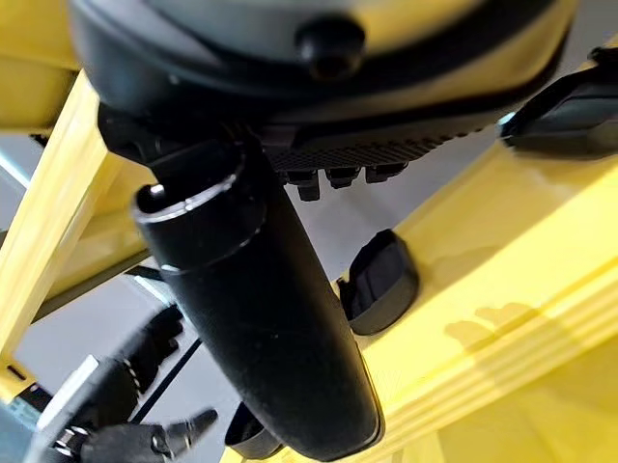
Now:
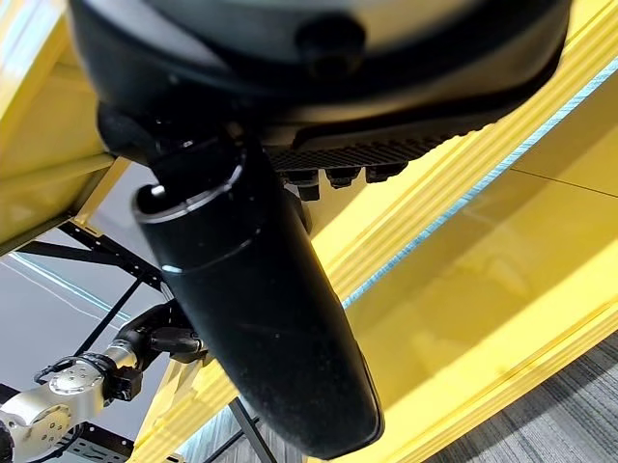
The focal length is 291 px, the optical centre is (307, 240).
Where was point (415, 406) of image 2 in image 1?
out of view
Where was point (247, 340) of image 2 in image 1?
on the gripper
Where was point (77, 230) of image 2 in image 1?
hidden
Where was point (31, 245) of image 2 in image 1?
[135, 268]
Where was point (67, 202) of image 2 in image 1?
hidden
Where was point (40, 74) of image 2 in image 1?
hidden
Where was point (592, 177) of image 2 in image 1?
out of view
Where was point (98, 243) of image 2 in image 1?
hidden
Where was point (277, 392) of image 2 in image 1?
on the gripper
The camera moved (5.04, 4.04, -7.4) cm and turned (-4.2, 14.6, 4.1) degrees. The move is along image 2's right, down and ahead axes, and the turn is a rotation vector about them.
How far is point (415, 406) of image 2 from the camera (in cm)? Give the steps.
Same point in image 1: out of view, so can't triangulate
Depth ≈ 50.9 cm
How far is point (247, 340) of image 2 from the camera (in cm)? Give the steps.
Same point in image 1: it moves with the camera, so can't triangulate
Depth ≈ 6.2 cm
